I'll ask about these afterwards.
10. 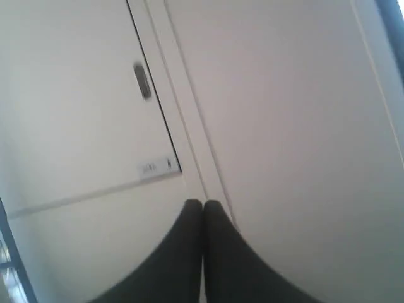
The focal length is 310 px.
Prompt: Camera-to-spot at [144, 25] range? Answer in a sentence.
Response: The camera's distance to the spot at [144, 25] comes out to 90.6 cm.

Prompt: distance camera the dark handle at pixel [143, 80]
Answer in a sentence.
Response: The depth of the dark handle at pixel [143, 80] is 91.7 cm.

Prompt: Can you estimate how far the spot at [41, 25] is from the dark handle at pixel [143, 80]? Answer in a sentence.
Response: The estimated distance from the spot at [41, 25] to the dark handle at pixel [143, 80] is 34.3 cm.

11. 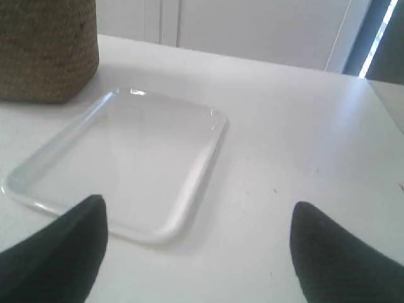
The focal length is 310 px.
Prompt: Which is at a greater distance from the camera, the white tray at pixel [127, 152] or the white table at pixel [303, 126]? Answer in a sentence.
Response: Comparing the white tray at pixel [127, 152] with the white table at pixel [303, 126], the object at greater depth is the white table.

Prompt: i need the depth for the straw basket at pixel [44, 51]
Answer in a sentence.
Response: The distance from the camera to the straw basket at pixel [44, 51] is 41.1 cm.

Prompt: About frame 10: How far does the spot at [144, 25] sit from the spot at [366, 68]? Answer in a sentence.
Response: The segment joining the spot at [366, 68] and the spot at [144, 25] has a length of 64.1 cm.

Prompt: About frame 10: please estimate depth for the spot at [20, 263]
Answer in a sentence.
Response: The spot at [20, 263] appears at a camera distance of 100.3 cm.

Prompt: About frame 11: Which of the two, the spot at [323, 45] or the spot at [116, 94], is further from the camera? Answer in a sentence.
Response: Checking the spot at [323, 45] against the spot at [116, 94], the farther from the camera turns out to be the spot at [323, 45].

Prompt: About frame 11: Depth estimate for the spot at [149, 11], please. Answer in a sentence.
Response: The camera sees the spot at [149, 11] at a depth of 74.5 cm.

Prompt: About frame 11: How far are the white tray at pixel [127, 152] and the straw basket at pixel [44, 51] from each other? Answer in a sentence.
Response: distance from the white tray at pixel [127, 152] to the straw basket at pixel [44, 51] is roughly 17.3 cm

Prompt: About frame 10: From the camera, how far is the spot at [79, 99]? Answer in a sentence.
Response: The distance from the camera to the spot at [79, 99] is 93.8 cm.

